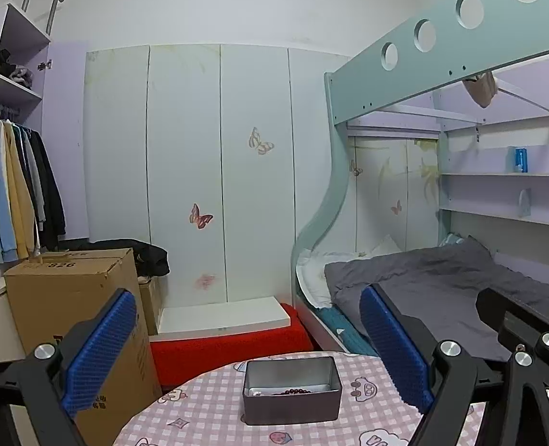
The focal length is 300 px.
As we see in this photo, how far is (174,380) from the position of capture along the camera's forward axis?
1210mm

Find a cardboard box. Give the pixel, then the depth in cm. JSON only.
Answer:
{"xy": [73, 293], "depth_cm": 73.7}

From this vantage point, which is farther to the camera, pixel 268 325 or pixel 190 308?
pixel 190 308

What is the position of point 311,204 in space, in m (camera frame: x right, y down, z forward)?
(0.208, -0.105, 1.654)

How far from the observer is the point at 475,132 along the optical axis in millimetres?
1534

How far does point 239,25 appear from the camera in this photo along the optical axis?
142.5cm

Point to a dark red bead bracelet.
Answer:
(293, 390)

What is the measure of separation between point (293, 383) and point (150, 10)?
1851 millimetres

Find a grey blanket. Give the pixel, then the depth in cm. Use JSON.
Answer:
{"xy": [438, 284], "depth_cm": 126.3}

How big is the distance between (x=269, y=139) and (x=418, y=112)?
2.643ft

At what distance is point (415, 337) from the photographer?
8.2 centimetres

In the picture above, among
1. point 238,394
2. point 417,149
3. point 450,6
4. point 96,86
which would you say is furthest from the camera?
point 417,149

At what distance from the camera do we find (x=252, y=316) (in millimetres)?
1410

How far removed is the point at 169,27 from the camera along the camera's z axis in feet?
4.345

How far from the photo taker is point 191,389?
1.499 ft

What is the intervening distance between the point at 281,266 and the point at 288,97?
94.3 centimetres

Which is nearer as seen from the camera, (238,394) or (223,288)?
(238,394)

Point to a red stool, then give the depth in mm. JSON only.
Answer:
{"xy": [227, 346], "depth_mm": 1260}

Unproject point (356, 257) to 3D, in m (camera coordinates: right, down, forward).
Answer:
(0.489, 0.209, 1.721)

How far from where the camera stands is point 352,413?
387 mm

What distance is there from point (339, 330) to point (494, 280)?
83.9cm
